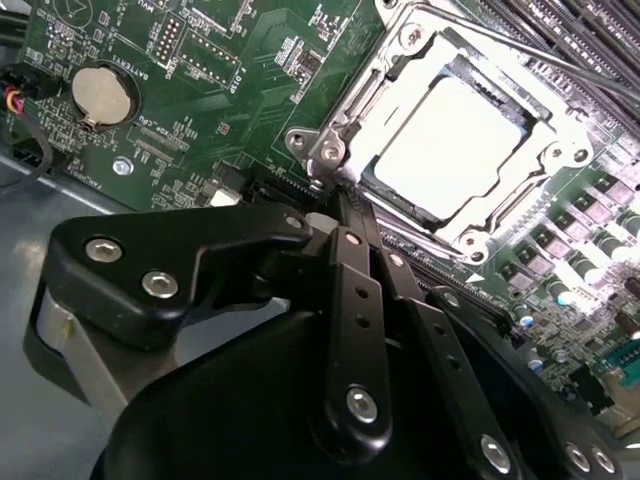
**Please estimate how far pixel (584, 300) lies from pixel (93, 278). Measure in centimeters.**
21.0 cm

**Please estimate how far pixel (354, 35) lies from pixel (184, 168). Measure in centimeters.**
8.1 cm

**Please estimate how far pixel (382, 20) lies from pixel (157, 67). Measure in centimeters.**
8.0 cm

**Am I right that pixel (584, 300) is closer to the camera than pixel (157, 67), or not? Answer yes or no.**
no

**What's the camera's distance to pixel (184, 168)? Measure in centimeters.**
15.8 cm

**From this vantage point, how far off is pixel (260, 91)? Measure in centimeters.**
14.3 cm

